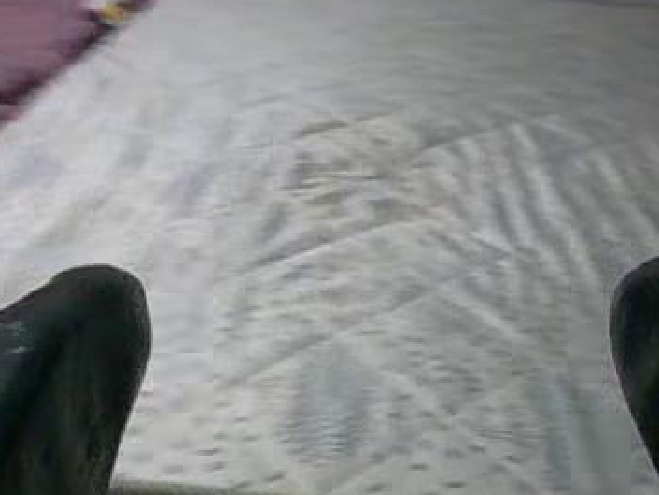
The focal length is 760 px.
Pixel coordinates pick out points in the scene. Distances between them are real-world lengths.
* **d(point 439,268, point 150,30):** 26.6in
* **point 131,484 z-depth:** 15.1in
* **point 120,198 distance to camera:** 25.5in
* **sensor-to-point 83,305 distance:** 3.3in
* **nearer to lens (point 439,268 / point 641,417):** Point 641,417
